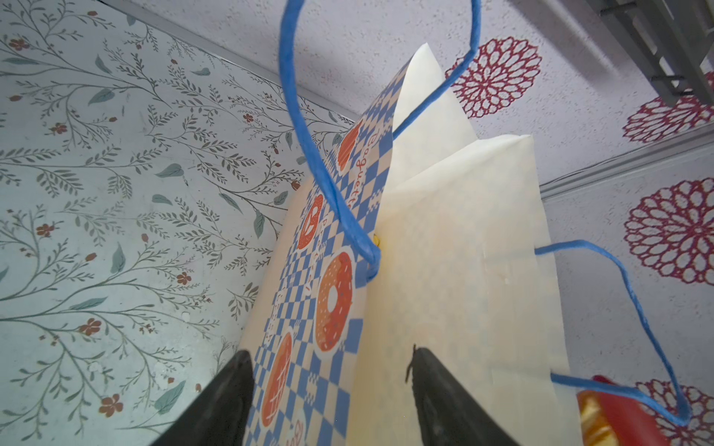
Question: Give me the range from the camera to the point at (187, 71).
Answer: 38.2 centimetres

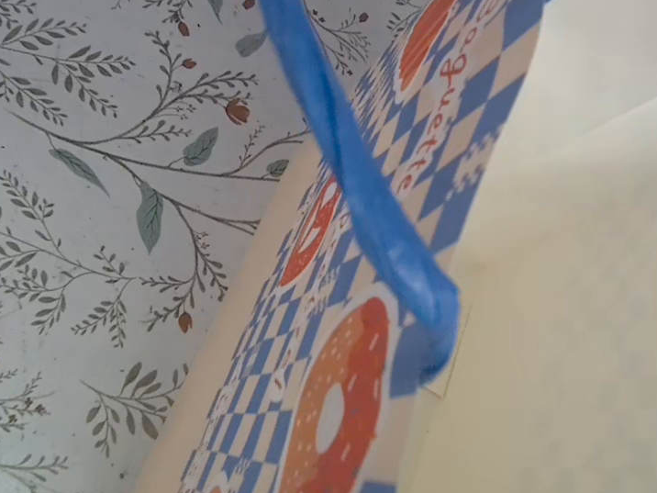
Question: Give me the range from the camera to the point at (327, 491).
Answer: 10.3 centimetres

